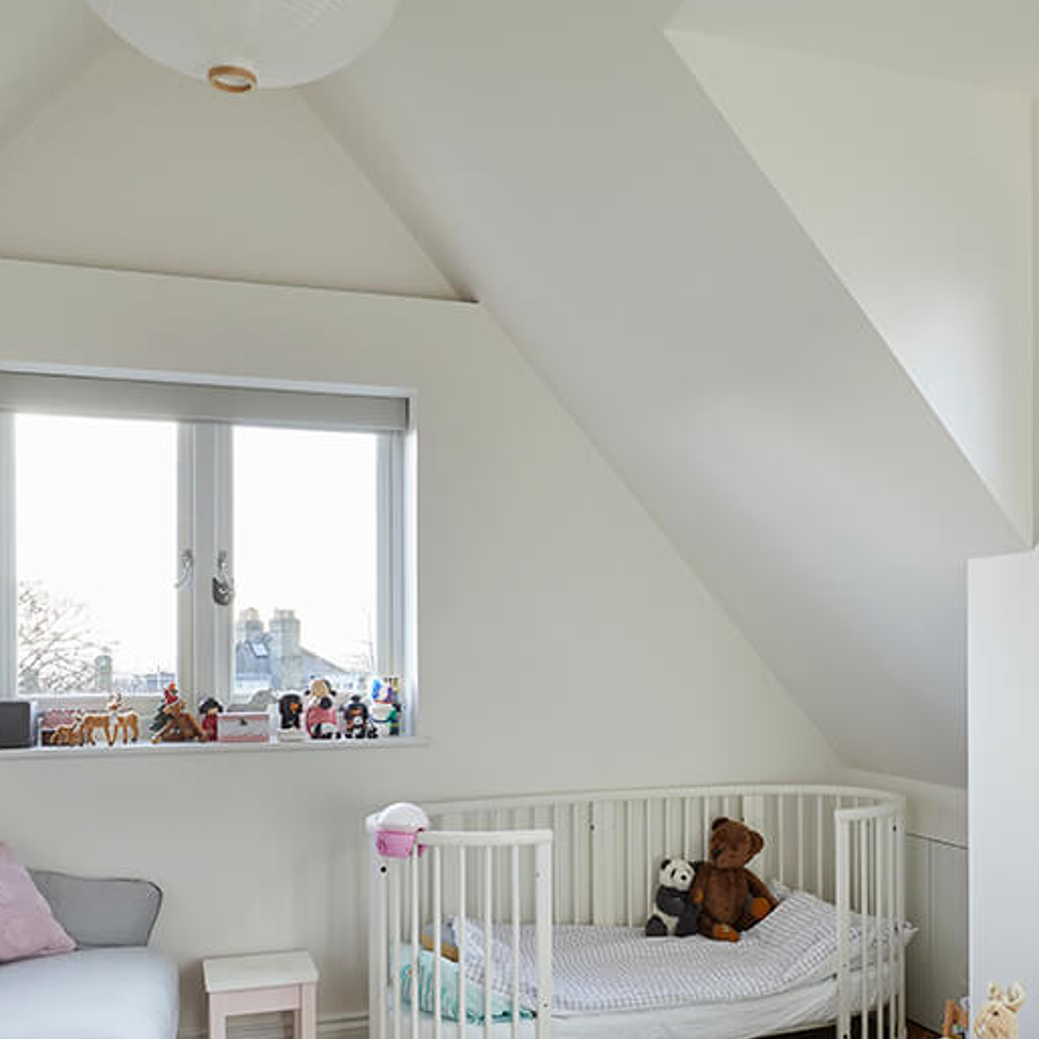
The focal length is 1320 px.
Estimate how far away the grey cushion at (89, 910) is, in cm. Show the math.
Edges: (35, 885), (164, 895)
Real span ≈ 33.9 cm
Apparent span = √((164 - 35)² + (895 - 885)²) = 129 px
Distance = focal length · real span / apparent span = 1320 · 33.9 / 129 = 346.9 cm
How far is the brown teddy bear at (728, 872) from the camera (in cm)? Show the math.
Edges: (732, 818), (732, 943)
Real span ≈ 38.1 cm
Apparent span = 943 - 818 = 125 px
Distance = focal length · real span / apparent span = 1320 · 38.1 / 125 = 402.3 cm
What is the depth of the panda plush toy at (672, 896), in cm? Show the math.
Edges: (676, 857), (670, 936)
Real span ≈ 24.5 cm
Apparent span = √((676 - 670)² + (936 - 857)²) = 79 px
Distance = focal length · real span / apparent span = 1320 · 24.5 / 79 = 409.4 cm
